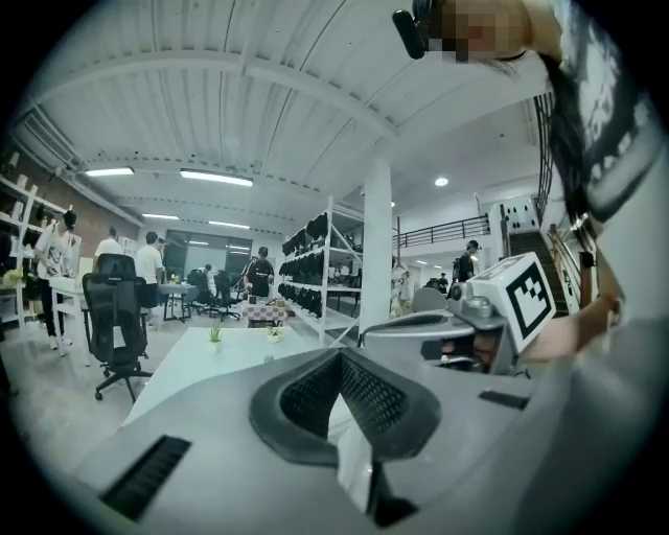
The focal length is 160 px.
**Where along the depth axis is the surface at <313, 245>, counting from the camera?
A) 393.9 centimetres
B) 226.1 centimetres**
B)

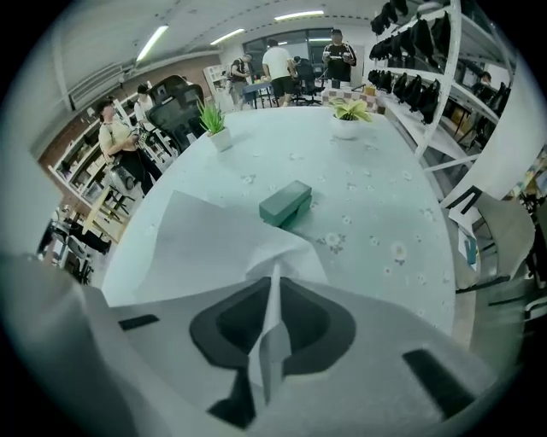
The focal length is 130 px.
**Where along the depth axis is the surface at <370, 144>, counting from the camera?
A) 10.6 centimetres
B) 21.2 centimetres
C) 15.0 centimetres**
B)

